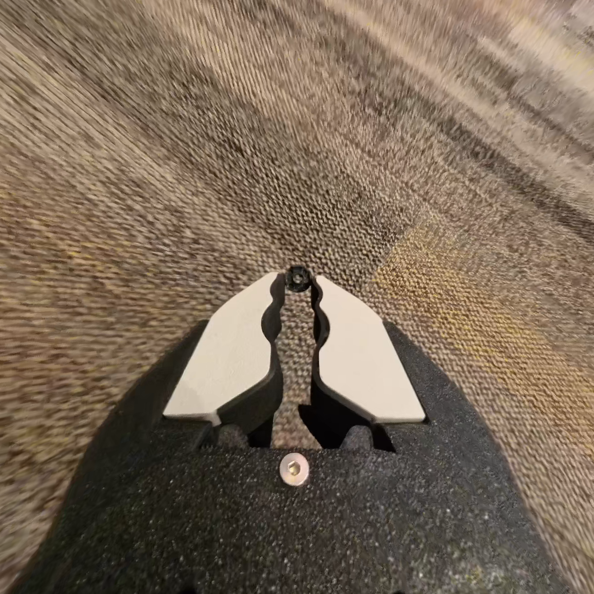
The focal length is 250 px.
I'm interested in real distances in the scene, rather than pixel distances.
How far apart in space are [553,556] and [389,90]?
24.99 inches

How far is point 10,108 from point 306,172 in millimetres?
341

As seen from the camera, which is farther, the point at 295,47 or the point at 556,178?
the point at 556,178

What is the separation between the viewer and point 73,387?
21.4 cm

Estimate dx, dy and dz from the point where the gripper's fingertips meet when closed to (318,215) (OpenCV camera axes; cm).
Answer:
(2.7, -9.4, 17.2)

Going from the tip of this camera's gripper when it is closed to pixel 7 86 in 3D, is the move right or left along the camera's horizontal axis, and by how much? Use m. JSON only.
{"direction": "left", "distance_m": 0.333}

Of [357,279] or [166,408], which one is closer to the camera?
[166,408]

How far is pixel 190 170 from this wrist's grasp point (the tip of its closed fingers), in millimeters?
246

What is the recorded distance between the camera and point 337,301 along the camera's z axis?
105 mm

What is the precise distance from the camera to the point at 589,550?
0.252 m

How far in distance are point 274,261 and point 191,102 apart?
25.0 centimetres

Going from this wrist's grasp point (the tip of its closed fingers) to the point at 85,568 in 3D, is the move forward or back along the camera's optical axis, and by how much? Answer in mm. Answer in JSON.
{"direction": "back", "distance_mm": 105}

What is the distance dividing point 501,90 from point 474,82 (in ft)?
0.201

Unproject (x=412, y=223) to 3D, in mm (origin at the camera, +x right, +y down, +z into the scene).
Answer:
(159, -101, 342)

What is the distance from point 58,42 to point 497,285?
653 mm

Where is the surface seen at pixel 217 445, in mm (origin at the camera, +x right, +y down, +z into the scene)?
(-18, 34, 57)

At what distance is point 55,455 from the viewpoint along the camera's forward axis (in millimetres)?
198

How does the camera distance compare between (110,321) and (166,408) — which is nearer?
(166,408)

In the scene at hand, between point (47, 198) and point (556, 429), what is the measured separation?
0.612 metres

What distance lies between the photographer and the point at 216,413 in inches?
2.48

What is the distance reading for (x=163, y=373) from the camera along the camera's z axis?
7.3 centimetres

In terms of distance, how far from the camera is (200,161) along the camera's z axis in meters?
0.305

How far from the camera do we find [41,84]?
295 mm

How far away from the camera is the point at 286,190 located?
318 millimetres

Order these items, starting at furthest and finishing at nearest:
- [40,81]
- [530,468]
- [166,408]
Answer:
1. [40,81]
2. [530,468]
3. [166,408]

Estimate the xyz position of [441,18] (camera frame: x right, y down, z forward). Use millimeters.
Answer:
(307, -590, 528)

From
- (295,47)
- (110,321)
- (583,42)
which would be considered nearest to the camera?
(110,321)
